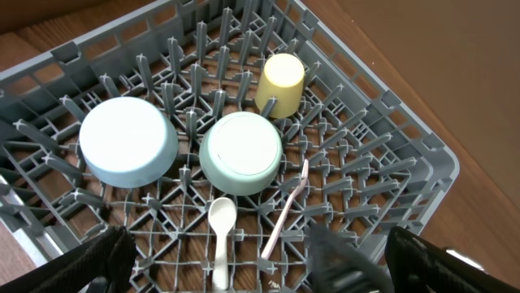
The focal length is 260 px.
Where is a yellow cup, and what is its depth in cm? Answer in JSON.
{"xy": [280, 84], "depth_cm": 36.8}
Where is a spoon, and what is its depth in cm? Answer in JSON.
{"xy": [223, 208], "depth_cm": 36.8}
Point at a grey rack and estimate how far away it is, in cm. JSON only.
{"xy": [366, 137], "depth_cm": 48.7}
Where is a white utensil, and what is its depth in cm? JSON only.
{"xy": [270, 247], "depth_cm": 37.1}
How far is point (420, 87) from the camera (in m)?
0.565
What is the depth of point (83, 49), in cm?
35.0
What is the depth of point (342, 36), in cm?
58.0
